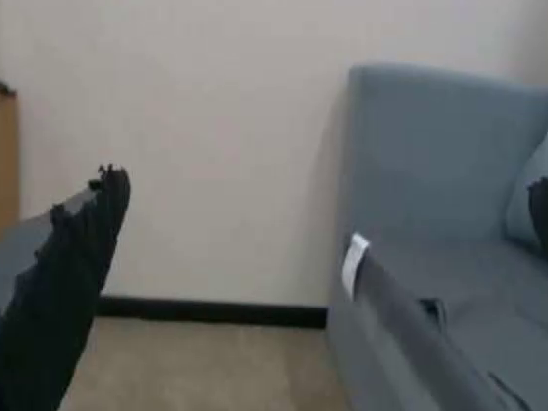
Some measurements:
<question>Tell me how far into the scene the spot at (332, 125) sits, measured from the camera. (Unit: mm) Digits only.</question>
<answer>1321</answer>
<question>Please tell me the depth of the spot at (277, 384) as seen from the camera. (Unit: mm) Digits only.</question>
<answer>1130</answer>
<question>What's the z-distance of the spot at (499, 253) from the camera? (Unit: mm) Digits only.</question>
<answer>1032</answer>
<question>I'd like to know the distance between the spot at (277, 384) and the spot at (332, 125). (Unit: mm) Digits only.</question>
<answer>539</answer>
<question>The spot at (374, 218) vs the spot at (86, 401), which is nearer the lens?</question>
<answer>spot at (86, 401)</answer>
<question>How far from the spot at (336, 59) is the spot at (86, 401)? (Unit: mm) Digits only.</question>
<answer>870</answer>
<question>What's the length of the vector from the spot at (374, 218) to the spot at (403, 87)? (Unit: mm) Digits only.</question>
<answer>254</answer>
